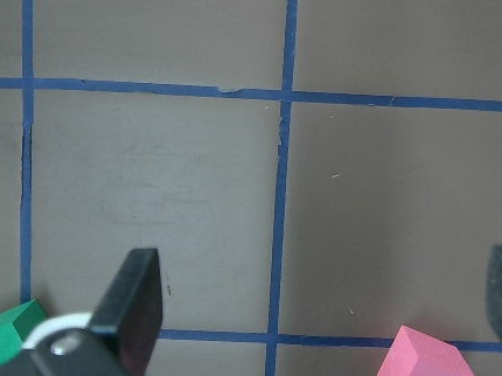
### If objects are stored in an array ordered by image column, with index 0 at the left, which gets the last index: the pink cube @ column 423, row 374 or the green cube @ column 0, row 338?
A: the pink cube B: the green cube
A

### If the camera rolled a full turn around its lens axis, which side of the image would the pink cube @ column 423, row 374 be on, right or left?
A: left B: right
B

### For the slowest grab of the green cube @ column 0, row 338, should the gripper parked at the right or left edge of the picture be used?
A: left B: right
B

